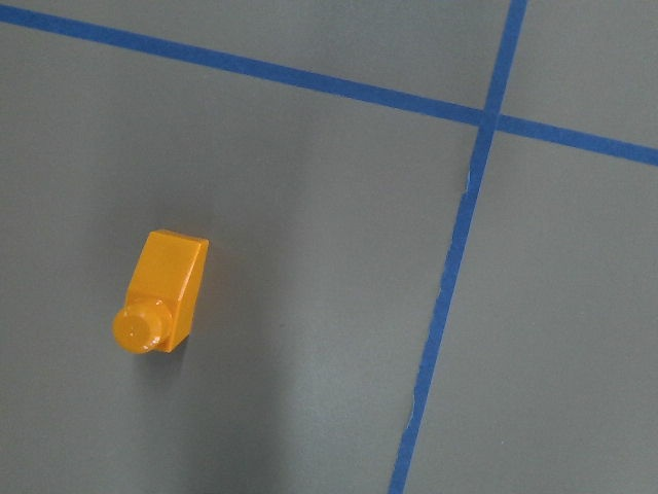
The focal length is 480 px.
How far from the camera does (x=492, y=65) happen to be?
288 mm

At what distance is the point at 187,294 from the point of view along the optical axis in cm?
28.1

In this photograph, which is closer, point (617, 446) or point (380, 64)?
point (380, 64)

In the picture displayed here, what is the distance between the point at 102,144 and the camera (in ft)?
0.965

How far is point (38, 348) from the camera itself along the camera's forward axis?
1.013ft

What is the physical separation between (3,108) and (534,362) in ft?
1.217

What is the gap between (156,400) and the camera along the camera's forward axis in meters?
0.313

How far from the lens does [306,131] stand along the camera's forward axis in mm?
293

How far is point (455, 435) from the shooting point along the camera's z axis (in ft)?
1.034

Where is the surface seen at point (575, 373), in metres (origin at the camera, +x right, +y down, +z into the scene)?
(0.160, 0.083, 0.310)

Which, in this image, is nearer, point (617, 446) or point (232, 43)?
point (232, 43)

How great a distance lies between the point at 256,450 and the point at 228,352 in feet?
0.227

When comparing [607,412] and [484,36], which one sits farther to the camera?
[607,412]

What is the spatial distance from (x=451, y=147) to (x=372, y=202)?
0.059 meters

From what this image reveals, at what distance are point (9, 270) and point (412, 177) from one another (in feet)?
0.862

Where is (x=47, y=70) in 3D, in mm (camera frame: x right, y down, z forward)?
(-172, -107, 289)

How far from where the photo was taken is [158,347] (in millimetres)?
270

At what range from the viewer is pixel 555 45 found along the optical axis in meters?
0.287

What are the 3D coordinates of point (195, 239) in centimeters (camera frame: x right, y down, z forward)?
(-8.3, -0.4, 29.4)

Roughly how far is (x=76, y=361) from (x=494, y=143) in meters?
0.301

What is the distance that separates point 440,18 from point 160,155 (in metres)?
0.190
